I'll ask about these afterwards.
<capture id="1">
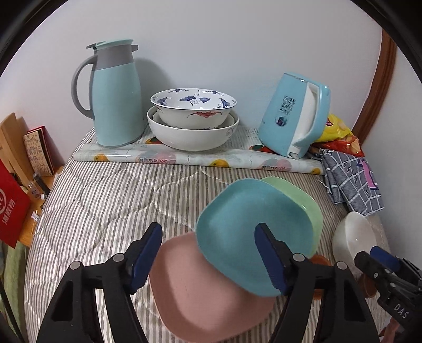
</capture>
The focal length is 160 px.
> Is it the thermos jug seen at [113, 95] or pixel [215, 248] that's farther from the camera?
The thermos jug seen at [113, 95]
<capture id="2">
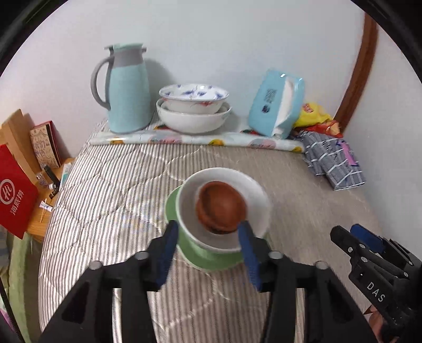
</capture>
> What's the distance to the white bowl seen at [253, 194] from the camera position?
22.7 centimeters
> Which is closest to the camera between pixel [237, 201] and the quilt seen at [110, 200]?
Pixel [237, 201]
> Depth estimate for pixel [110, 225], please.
22.9 centimeters
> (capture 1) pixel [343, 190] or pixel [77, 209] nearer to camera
Pixel [77, 209]
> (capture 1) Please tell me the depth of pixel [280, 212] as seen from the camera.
20.8 centimeters
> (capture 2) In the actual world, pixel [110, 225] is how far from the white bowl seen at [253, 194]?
23.5 centimeters
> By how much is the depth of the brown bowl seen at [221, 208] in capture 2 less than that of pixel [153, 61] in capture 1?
8.2 centimeters
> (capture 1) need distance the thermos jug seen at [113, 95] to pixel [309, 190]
46.1 centimeters
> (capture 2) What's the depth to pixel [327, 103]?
51.0 centimeters
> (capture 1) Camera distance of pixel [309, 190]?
31.8 centimeters
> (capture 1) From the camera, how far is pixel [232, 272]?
15.4 centimeters
